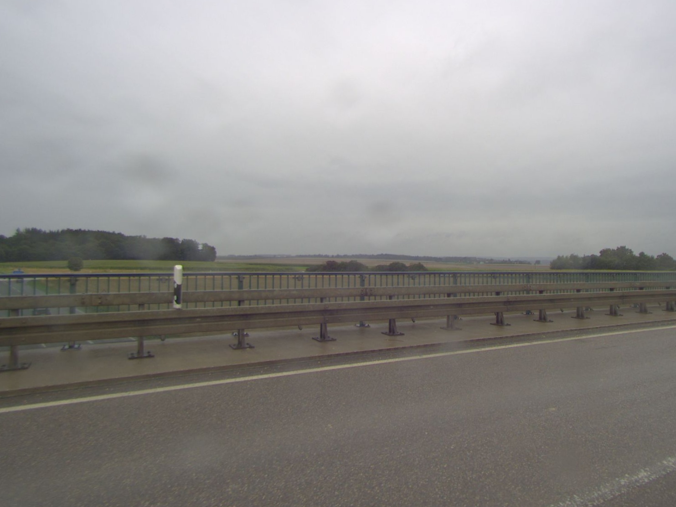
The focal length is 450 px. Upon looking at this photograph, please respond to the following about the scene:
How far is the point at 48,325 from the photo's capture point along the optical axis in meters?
5.46

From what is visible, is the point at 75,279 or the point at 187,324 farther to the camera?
the point at 75,279

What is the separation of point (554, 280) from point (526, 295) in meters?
1.09

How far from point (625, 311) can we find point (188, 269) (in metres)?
9.86

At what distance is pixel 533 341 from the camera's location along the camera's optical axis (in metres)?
7.18

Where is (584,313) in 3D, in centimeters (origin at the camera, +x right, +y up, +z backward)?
(567, -134, -997)

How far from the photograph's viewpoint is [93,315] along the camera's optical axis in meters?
5.61

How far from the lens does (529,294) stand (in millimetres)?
9187

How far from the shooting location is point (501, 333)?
7851 mm

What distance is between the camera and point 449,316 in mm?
8876

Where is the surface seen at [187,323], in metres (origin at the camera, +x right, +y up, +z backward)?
(-1.98, -0.89, -6.09)

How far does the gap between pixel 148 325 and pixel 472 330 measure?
520 centimetres

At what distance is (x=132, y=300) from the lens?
239 inches

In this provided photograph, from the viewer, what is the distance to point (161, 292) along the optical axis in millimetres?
6217

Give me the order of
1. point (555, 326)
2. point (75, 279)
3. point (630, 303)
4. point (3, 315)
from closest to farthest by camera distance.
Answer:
point (3, 315) < point (75, 279) < point (555, 326) < point (630, 303)

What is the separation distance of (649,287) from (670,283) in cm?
390

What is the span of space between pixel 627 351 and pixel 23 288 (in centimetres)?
858

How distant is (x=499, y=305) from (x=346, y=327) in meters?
3.19

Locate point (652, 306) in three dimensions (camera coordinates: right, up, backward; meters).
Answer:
(8.60, -1.39, -11.70)

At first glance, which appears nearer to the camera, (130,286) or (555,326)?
(130,286)

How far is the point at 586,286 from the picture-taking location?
1179 cm

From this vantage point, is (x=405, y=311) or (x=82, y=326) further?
(x=405, y=311)

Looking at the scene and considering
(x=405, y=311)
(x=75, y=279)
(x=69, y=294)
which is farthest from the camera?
(x=405, y=311)
